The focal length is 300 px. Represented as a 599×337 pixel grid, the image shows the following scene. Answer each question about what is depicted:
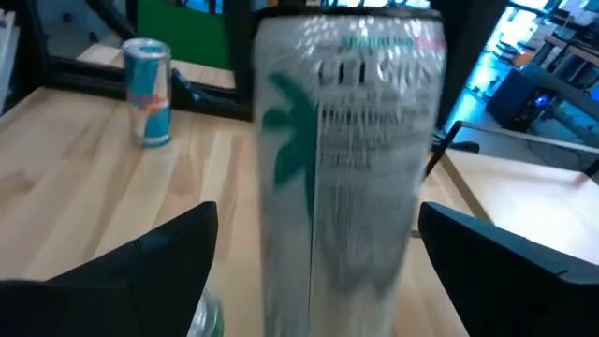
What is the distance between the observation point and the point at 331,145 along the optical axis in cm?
7.3

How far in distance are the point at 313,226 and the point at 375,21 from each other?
0.171 feet

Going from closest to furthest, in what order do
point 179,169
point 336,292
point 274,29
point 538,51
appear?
1. point 274,29
2. point 336,292
3. point 179,169
4. point 538,51

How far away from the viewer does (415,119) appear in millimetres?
73

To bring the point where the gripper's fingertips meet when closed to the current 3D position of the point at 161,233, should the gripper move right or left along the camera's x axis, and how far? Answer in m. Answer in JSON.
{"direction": "left", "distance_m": 0.046}

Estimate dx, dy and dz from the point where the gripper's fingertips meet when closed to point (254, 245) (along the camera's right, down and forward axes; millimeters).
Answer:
(-60, 69, 238)

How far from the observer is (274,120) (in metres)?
0.075

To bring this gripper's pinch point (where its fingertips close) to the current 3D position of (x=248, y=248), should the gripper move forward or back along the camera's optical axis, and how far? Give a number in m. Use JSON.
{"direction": "forward", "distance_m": 0.233}

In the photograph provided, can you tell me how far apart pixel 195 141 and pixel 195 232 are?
1.302 ft

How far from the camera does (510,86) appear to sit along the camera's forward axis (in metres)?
2.865

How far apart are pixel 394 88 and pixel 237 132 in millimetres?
453

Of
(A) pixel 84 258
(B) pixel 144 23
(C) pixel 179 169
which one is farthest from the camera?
(B) pixel 144 23

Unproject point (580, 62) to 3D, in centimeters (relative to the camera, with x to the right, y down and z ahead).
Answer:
(244.2, -91.7, 261.8)

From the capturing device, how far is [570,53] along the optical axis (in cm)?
270.0

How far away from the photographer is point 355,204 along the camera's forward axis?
0.081 meters

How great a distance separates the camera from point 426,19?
0.212 feet

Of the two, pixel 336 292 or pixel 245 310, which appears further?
pixel 245 310

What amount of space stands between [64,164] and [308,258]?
398 millimetres

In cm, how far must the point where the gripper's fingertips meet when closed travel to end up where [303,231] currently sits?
2.5

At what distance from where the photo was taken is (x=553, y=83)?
8.778 feet

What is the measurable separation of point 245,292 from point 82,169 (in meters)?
0.250

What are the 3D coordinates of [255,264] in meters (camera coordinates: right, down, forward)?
(-0.045, 0.103, 0.329)

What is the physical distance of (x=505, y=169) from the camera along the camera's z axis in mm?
312

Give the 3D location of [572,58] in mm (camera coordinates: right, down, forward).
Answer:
(2429, -973, 2683)

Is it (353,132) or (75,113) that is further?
(75,113)

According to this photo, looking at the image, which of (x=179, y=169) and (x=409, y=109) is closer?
(x=409, y=109)

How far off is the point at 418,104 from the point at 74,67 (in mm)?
594
